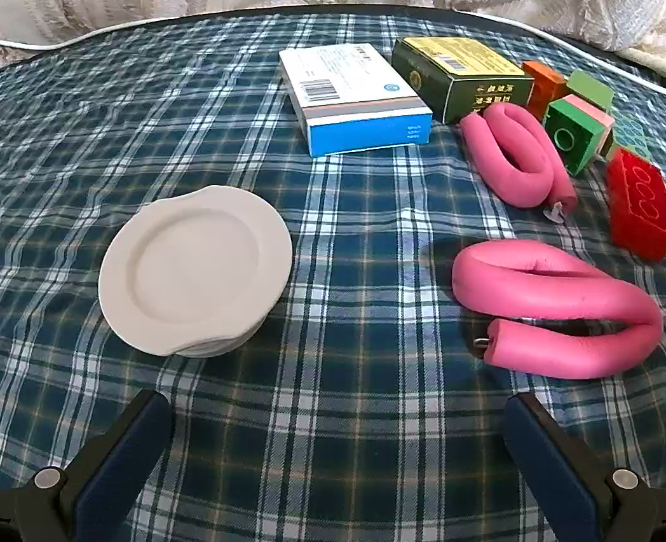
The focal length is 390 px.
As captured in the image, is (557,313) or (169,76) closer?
(557,313)

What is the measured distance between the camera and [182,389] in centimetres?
11.6

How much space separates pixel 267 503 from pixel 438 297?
0.293ft

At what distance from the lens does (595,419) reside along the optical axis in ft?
0.347

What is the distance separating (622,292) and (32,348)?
8.86 inches

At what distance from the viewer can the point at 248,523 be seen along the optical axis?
9.2 centimetres

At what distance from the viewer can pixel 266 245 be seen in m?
0.123

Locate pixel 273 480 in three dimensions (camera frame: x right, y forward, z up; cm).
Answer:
(-1.7, 10.0, -6.0)

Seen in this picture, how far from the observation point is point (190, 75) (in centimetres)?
25.2

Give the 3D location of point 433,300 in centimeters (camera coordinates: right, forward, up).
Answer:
(3.5, 13.5, -1.0)

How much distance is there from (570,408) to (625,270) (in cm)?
8.0

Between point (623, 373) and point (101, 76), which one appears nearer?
point (623, 373)

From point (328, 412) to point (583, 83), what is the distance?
22.8cm

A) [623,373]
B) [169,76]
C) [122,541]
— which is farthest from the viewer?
[169,76]

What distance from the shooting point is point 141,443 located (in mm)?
85

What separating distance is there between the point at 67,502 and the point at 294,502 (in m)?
0.063

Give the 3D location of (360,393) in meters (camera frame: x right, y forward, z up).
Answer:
(0.008, 0.116, -0.038)

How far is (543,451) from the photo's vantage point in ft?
0.259

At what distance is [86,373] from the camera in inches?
4.59

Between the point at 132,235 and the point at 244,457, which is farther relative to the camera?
the point at 132,235

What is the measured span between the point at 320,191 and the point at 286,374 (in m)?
0.085

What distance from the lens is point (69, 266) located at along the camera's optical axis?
146 mm

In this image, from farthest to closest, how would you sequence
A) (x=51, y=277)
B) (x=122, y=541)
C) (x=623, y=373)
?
(x=51, y=277), (x=623, y=373), (x=122, y=541)
